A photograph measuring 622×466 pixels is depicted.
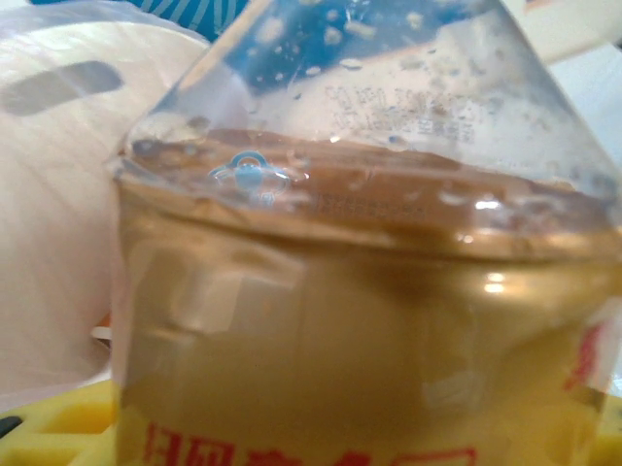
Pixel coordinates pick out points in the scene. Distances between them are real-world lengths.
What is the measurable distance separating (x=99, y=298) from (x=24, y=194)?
14.0 centimetres

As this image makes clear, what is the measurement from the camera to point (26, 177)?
317 millimetres

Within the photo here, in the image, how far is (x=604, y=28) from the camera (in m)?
0.61

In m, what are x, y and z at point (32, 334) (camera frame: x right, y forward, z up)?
(-0.247, 0.334, -0.090)

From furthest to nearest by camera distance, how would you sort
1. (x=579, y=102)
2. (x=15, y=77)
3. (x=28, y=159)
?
(x=579, y=102) → (x=28, y=159) → (x=15, y=77)

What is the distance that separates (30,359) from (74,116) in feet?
0.69

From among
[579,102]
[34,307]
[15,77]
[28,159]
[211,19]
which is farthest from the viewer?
[579,102]

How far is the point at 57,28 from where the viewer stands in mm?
257

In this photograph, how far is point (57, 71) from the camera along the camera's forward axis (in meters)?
0.28

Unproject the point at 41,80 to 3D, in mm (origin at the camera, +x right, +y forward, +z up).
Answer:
(-198, 277, 112)

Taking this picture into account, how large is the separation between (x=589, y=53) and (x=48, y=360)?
855 millimetres

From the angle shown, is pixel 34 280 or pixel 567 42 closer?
pixel 34 280

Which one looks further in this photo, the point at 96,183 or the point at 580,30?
the point at 580,30

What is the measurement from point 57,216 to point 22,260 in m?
0.05

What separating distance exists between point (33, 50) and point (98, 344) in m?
0.29

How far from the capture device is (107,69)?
0.28 m

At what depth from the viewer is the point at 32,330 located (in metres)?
0.34

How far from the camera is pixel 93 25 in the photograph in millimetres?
255

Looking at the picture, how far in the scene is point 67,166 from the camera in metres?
0.33

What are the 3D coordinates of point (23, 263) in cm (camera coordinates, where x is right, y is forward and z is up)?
(-25.4, 33.4, -2.8)

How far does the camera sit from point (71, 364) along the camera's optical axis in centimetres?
36.8

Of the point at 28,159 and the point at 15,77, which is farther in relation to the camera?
the point at 28,159

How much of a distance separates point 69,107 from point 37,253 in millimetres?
140
